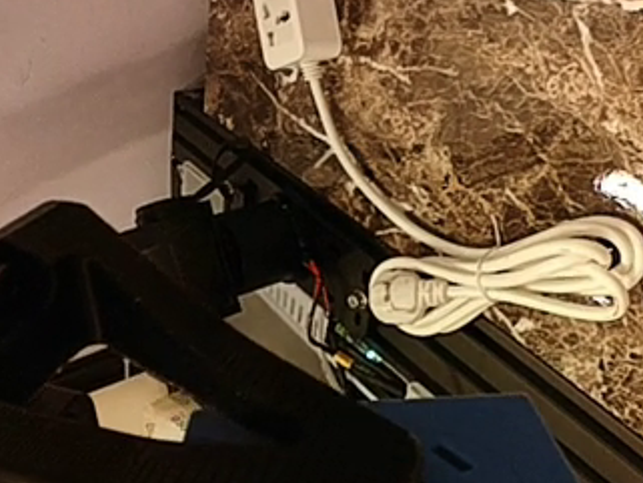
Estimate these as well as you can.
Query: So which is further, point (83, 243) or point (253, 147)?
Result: point (253, 147)
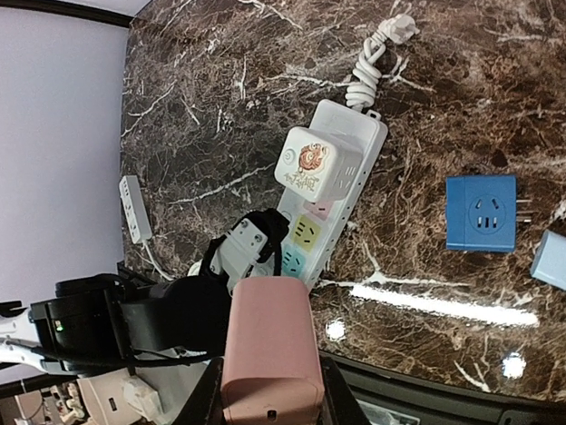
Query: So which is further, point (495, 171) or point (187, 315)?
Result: point (495, 171)
